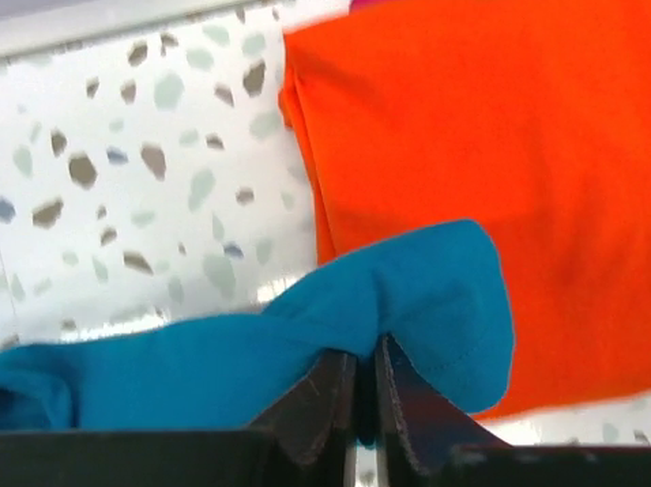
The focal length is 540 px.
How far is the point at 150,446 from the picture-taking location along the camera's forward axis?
0.034m

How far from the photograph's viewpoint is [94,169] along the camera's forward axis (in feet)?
1.035

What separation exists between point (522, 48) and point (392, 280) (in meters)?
0.159

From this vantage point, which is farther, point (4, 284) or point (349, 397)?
point (4, 284)

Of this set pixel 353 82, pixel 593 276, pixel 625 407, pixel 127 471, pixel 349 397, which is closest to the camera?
pixel 127 471

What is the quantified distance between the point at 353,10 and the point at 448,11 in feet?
0.157

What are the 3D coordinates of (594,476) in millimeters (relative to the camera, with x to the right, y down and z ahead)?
(16, 14, 30)

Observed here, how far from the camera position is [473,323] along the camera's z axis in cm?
14.8

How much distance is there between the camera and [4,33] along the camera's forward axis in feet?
1.068

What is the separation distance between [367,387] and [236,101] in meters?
0.252

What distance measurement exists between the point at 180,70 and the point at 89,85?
0.052 m

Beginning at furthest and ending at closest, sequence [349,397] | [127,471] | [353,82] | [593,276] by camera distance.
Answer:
1. [353,82]
2. [593,276]
3. [349,397]
4. [127,471]

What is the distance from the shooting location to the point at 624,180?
0.232m

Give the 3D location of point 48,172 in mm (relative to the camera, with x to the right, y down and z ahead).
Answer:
(-155, -40, 316)

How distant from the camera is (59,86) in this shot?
1.048 ft

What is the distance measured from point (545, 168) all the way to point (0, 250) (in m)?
0.293

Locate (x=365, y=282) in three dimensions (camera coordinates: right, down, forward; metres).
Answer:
(0.011, 0.010, 0.139)

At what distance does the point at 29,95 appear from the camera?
0.319 meters

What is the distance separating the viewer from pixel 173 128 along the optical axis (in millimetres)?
317

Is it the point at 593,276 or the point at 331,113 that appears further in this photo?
the point at 331,113

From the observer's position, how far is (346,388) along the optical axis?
0.097 m

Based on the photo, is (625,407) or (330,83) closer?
(330,83)

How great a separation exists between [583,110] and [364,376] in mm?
189
